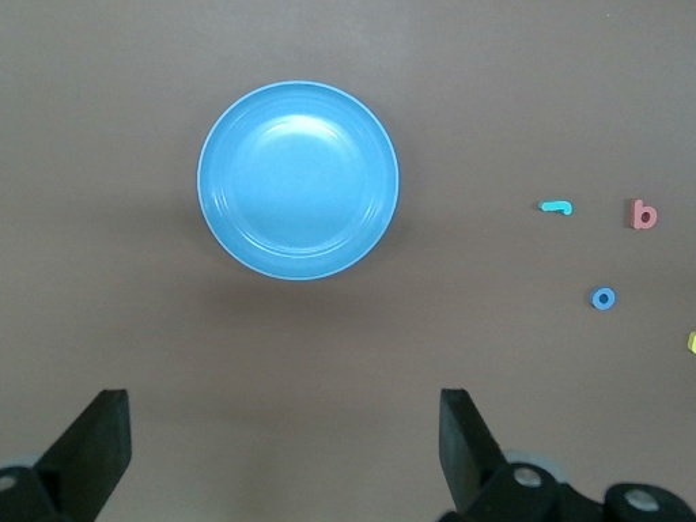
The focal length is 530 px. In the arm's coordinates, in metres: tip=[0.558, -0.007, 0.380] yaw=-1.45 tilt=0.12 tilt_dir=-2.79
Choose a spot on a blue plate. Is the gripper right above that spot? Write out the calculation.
Blue plate: pixel (297, 180)
Where the gripper would land: (299, 188)
Offset right in the picture ≈ -0.002 m
Offset up in the picture ≈ 0.008 m
Picture right, in the arm's axes = (cos(yaw), sin(yaw)) = (cos(-1.45), sin(-1.45)) = (0.121, -0.993)
Picture up, in the arm's axes = (-sin(yaw), cos(yaw)) = (0.993, 0.121)
Move = offset right · picture right + offset up · picture up = -0.002 · (0.121, -0.993) + 0.008 · (0.993, 0.121) = (0.008, 0.003) m
New position = tip + move = (0.558, -0.007) + (0.008, 0.003) = (0.566, -0.004) m
Length of the move = √(0.008² + 0.003²) = 0.009 m
Lined up (within 0.02 m)? 0.009 < 0.02, so yes
